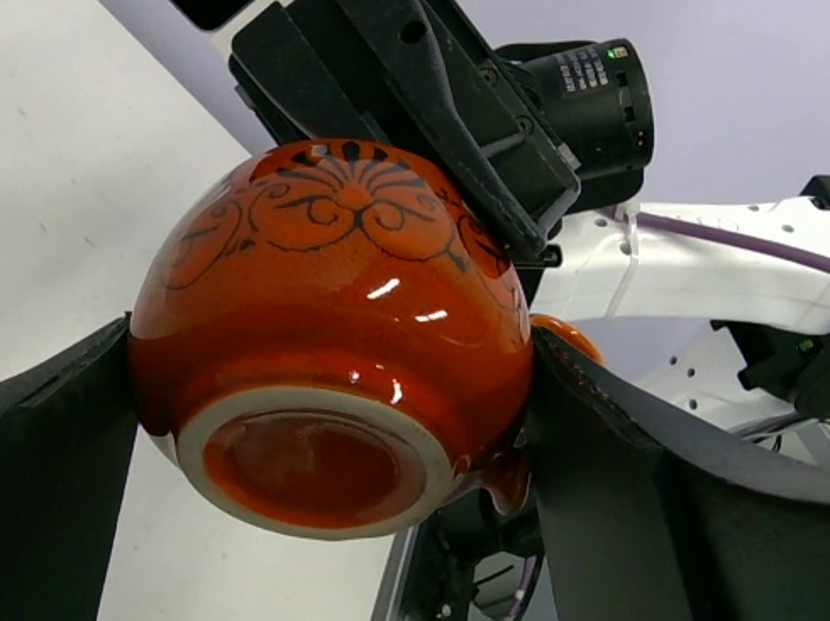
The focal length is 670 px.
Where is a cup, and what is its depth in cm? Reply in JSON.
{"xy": [331, 340], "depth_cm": 10.7}
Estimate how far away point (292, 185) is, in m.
0.123
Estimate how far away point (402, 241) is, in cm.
11.5
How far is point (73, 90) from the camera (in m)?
0.624
